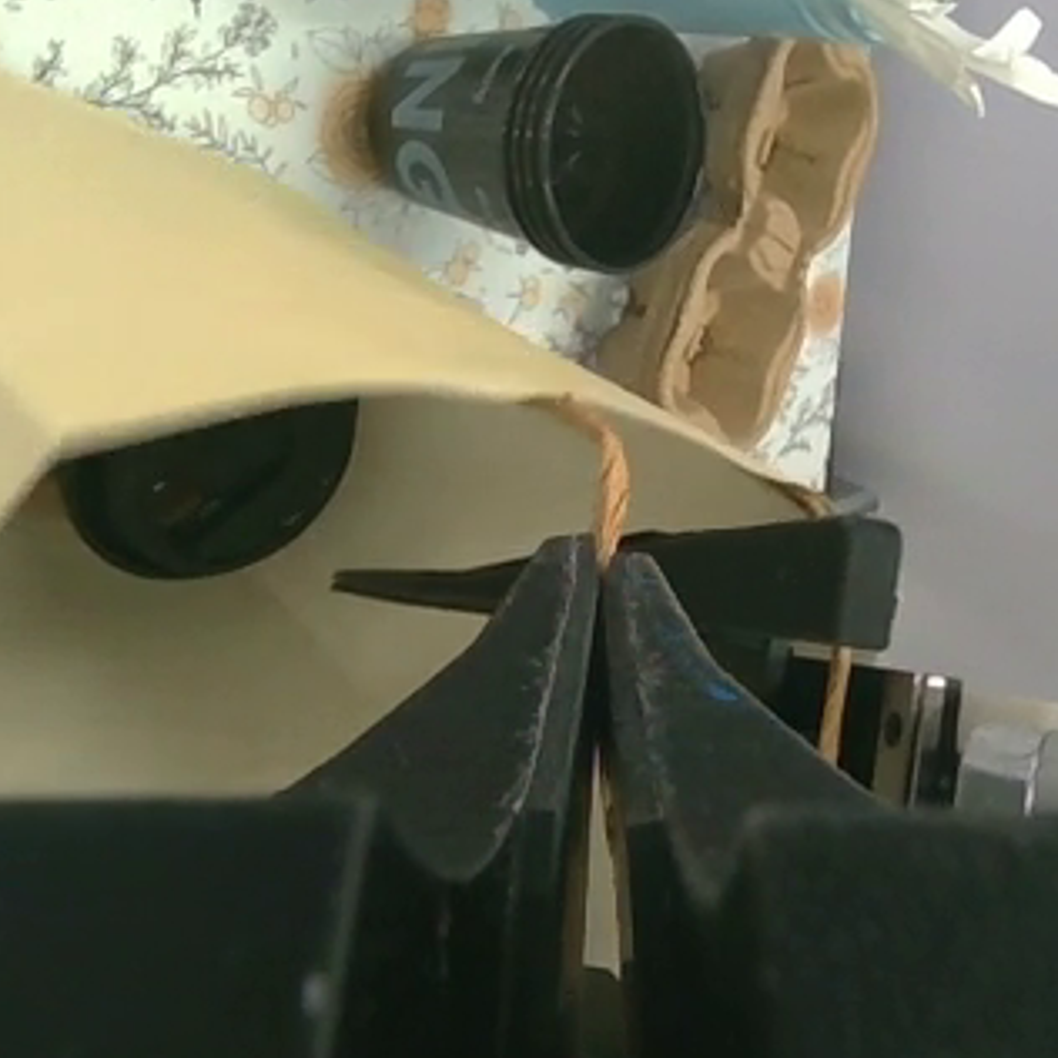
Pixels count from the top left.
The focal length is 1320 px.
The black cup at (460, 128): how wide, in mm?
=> It measures about 72 mm.
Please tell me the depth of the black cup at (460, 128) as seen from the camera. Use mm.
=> 458 mm from the camera.
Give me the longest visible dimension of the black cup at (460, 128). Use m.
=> Approximately 0.126 m.
